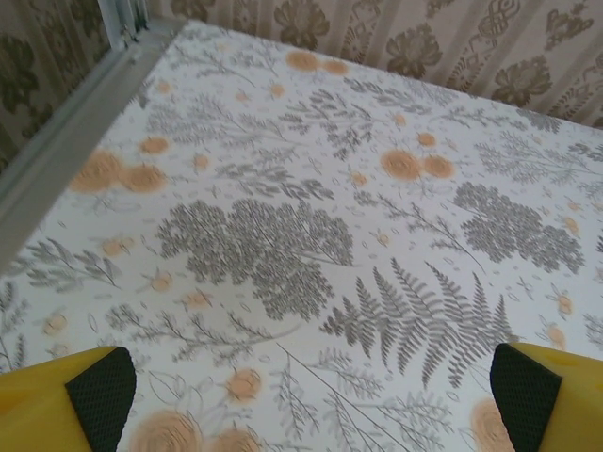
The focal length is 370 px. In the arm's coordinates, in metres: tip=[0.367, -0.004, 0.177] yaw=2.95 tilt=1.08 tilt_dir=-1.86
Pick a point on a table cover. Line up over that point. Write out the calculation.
Table cover: at (311, 237)
Spot straight below the gripper: (264, 434)
Error right in the image ≈ 0.030 m
Error up in the image ≈ 0.143 m
Image right, in the arm's axes = (cos(yaw), sin(yaw)) = (cos(2.95), sin(2.95)) = (-0.982, 0.190)
Image up, in the arm's axes = (-sin(yaw), cos(yaw)) = (-0.190, -0.982)
Move = error right · image right + error up · image up = 0.030 · (-0.982, 0.190) + 0.143 · (-0.190, -0.982) = (-0.057, -0.135) m
New position = tip + move = (0.367, -0.004) + (-0.057, -0.135) = (0.310, -0.139) m
Length of the move = √((-0.057)² + (-0.135)²) = 0.147 m
Lined up before the move (within 0.02 m)? 0.147 ≥ 0.02, so no
